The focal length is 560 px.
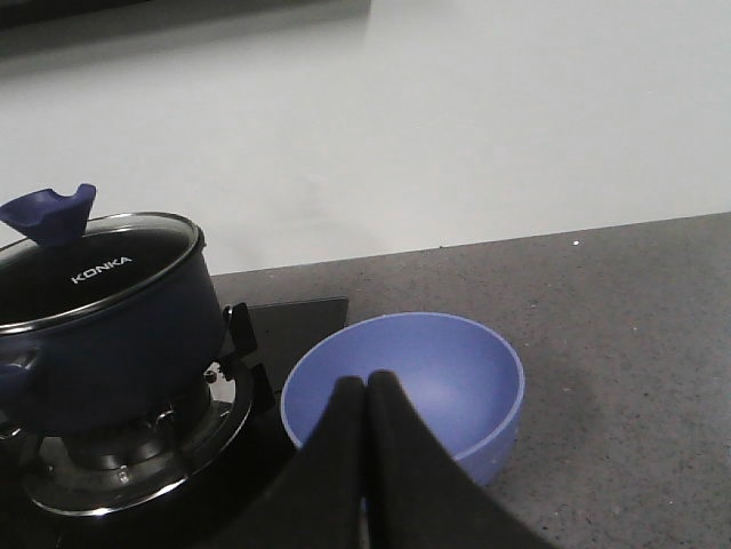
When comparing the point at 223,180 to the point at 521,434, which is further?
the point at 223,180

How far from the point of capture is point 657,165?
2.026 feet

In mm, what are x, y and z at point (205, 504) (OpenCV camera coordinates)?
(-110, 162, 377)

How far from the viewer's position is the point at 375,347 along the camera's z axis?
422mm

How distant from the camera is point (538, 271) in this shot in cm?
58.6

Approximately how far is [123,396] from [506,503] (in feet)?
0.807

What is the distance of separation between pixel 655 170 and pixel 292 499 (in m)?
0.651

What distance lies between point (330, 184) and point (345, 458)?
0.581m

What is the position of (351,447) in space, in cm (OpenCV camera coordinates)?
(-0.3, 2.8, 8.4)

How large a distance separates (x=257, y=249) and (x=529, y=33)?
0.390 m

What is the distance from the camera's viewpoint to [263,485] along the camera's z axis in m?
0.383

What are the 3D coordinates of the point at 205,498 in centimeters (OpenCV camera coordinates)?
(-11.2, 15.9, 38.2)

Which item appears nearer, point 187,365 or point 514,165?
point 187,365

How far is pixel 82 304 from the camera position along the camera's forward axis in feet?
1.079

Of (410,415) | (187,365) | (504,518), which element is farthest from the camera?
(187,365)

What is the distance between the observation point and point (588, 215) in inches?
25.59

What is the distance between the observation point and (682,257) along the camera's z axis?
22.12 inches

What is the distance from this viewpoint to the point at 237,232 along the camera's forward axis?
0.684m

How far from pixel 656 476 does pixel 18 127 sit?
70.1 centimetres

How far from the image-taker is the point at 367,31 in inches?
22.44

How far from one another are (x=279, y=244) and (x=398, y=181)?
0.549ft

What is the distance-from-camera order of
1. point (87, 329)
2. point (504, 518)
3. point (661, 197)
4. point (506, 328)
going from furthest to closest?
point (661, 197), point (506, 328), point (87, 329), point (504, 518)

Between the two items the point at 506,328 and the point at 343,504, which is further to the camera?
the point at 506,328
